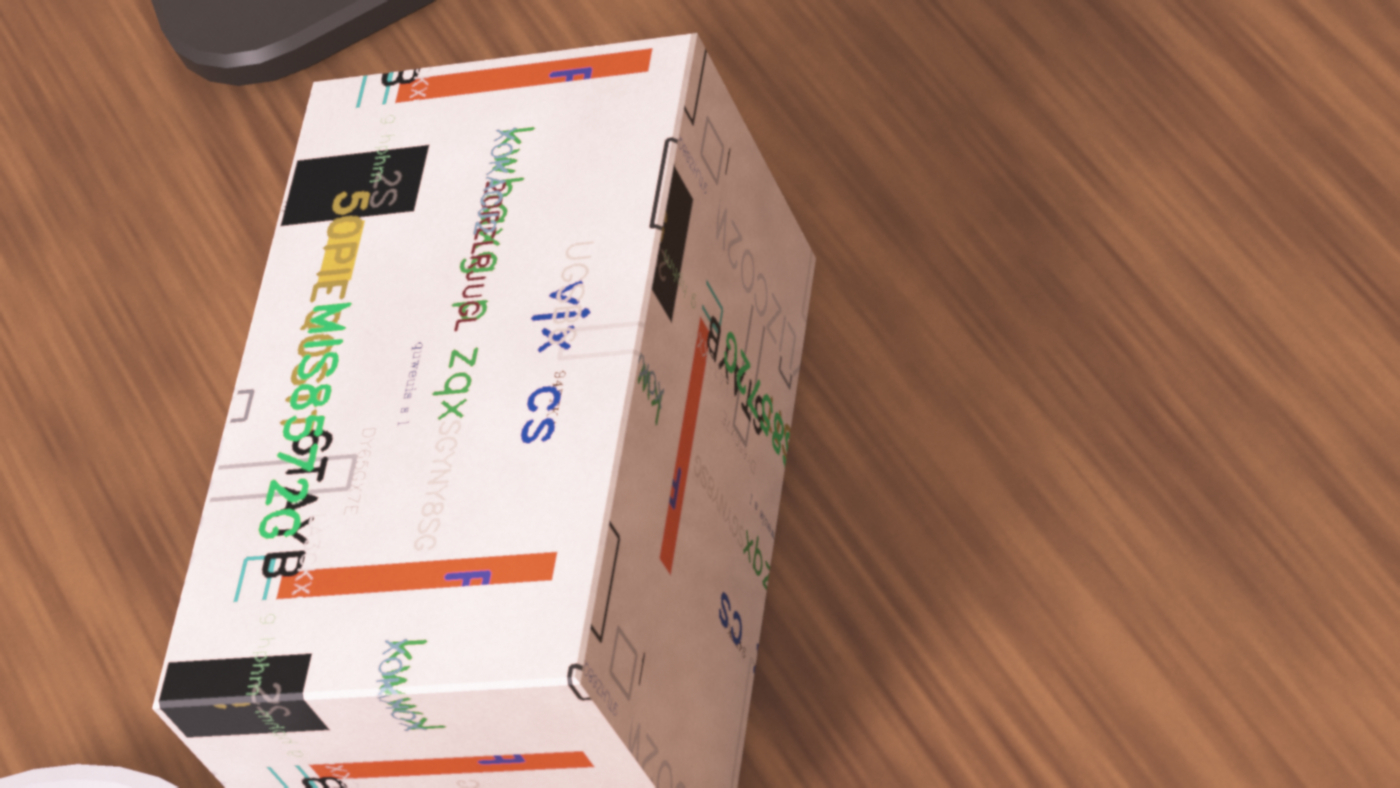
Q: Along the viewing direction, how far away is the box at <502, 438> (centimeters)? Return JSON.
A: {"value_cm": 56.1}
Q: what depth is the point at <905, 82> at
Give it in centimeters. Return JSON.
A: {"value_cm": 66.8}
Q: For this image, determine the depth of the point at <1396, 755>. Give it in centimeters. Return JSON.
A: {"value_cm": 54.9}
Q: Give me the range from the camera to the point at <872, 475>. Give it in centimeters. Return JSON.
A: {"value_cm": 61.7}
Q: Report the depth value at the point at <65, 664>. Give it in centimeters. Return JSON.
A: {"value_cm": 65.7}
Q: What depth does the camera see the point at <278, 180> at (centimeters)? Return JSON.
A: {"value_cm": 71.3}
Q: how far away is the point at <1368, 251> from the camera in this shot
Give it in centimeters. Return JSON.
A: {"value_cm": 60.7}
